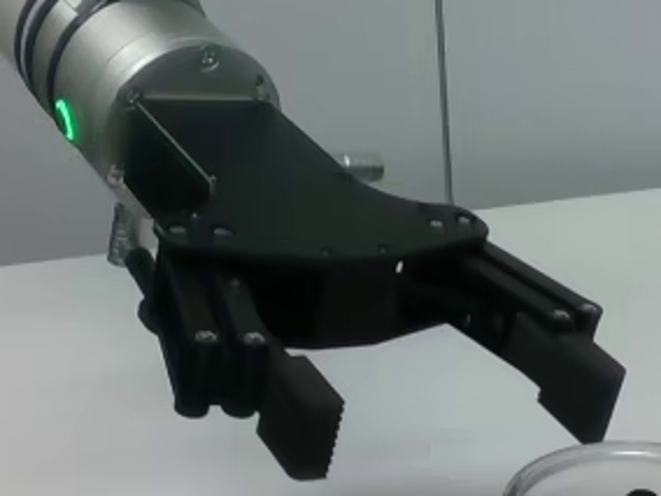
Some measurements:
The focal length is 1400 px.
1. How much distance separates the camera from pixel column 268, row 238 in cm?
36.8
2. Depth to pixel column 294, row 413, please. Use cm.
32.7
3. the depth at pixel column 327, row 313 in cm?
37.2
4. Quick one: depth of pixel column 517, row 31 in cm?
84.7
